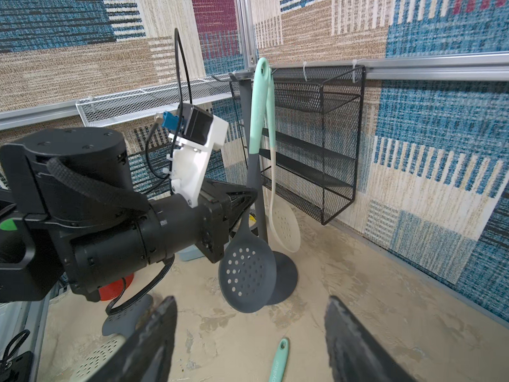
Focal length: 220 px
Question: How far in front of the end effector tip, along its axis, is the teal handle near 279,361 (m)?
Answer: 0.140

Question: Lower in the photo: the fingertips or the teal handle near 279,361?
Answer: the teal handle near 279,361

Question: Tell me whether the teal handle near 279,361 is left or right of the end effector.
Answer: right

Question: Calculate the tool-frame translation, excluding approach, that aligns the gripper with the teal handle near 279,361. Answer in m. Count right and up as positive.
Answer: (0.045, -0.316)

